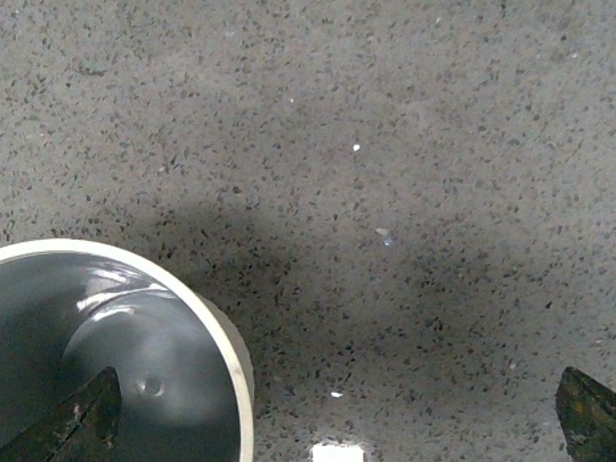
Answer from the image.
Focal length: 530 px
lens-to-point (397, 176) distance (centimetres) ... 21.7
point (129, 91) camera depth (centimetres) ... 21.4
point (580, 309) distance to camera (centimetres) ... 21.3
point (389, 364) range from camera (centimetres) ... 20.3
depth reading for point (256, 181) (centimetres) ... 21.1
